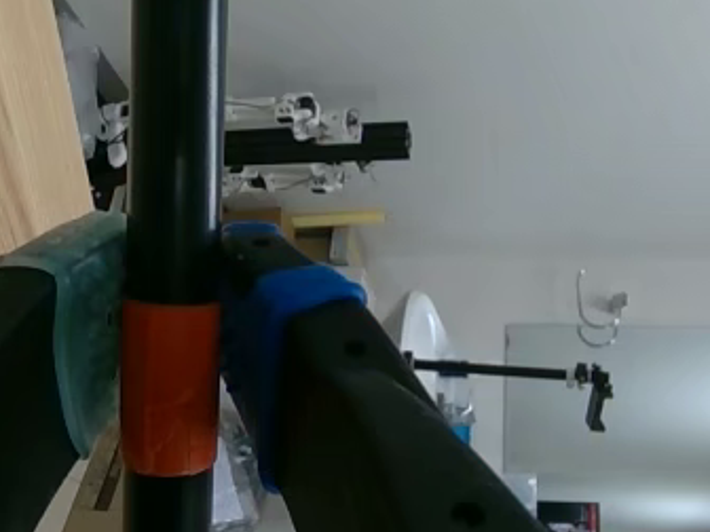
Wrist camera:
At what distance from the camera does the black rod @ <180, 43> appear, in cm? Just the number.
10.4
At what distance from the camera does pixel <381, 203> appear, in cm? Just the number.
222.6
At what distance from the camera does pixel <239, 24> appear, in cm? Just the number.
162.3
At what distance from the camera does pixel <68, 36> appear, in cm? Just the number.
160.4
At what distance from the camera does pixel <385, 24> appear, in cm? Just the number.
158.2
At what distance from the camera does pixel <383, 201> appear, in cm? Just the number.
221.3
